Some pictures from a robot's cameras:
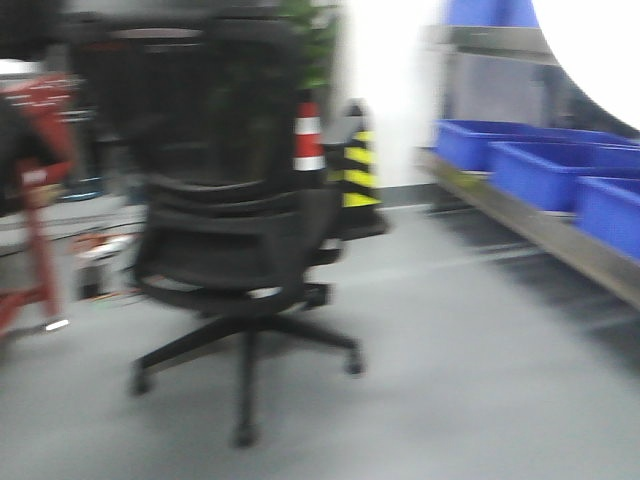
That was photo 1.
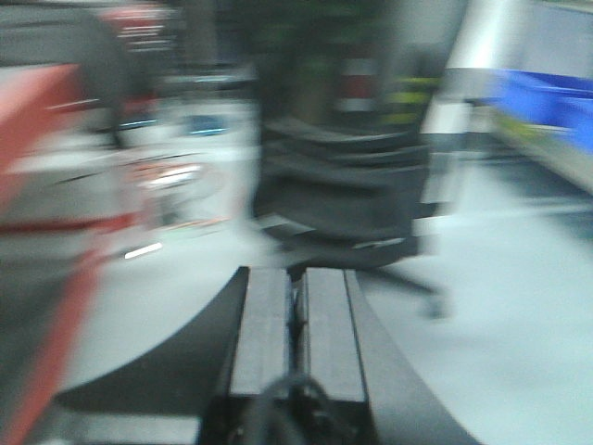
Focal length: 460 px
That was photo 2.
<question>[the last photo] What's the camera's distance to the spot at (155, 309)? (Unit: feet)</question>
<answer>That's 4.7 ft.</answer>
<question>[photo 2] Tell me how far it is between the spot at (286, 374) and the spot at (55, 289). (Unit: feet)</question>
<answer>Just about 5.3 ft.</answer>
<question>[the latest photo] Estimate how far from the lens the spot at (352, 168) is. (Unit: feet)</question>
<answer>Roughly 3.7 ft.</answer>
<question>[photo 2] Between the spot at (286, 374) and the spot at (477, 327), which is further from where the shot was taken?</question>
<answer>The spot at (477, 327).</answer>
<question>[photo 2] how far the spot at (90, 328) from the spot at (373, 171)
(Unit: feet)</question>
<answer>Approximately 3.1 ft.</answer>
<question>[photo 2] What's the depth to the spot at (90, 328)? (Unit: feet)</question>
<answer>Roughly 4.5 ft from the viewpoint.</answer>
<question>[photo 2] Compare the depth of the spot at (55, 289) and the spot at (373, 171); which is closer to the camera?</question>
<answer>That's the spot at (373, 171).</answer>
